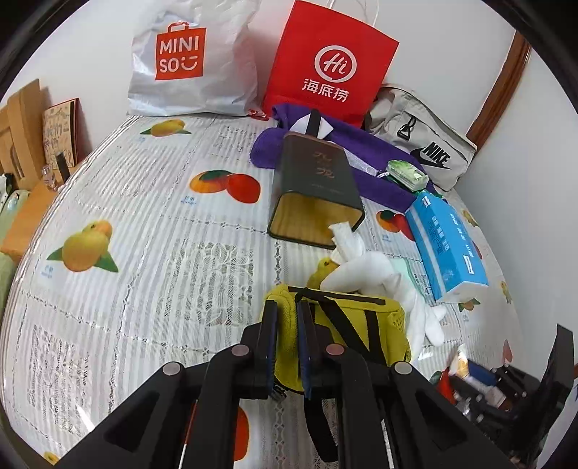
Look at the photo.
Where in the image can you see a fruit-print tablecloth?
<144, 224>
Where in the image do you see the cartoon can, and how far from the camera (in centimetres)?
There isn't a cartoon can in this view.
